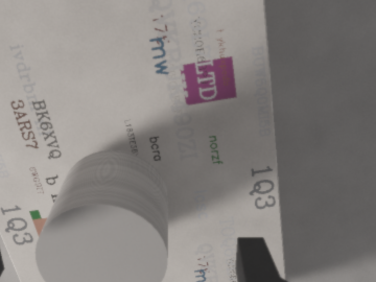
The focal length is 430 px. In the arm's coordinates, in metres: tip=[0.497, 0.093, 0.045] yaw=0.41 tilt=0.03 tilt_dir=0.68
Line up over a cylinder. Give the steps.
Cylinder: pixel (106, 232)
Spot straight below the gripper: (121, 232)
Gap right in the image ≈ -0.005 m
Gap up in the image ≈ 0.000 m
Image right, in the arm's axes = (cos(yaw), sin(yaw)) = (cos(0.41), sin(0.41)) = (0.917, 0.399)
Image up, in the arm's axes = (-sin(yaw), cos(yaw)) = (-0.399, 0.917)
Move = gap right × image right + gap up × image up = -0.005 × (0.917, 0.399) + 0.000 × (-0.399, 0.917) = (-0.005, -0.002) m
Goal = tip + move = (0.497, 0.093) + (-0.005, -0.002) = (0.492, 0.091) m
Distance to move = √((-0.005)² + (-0.002)²) = 0.005 m
Already lined up (within 0.02 m)? 0.005 < 0.02, so yes
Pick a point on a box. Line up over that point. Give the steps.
Box: pixel (123, 84)
Spot straight below the gripper: (121, 232)
Gap right in the image ≈ -0.001 m
Gap up in the image ≈ 0.047 m
Image right, in the arm's axes = (cos(yaw), sin(yaw)) = (cos(0.41), sin(0.41)) = (0.917, 0.399)
Image up, in the arm's axes = (-sin(yaw), cos(yaw)) = (-0.399, 0.917)
Move = gap right × image right + gap up × image up = -0.001 × (0.917, 0.399) + 0.047 × (-0.399, 0.917) = (-0.020, 0.043) m
Goal = tip + move = (0.497, 0.093) + (-0.020, 0.043) = (0.477, 0.136) m
Distance to move = √((-0.020)² + 0.043²) = 0.047 m
Already lined up (within 0.02 m)? 0.047 ≥ 0.02, so no
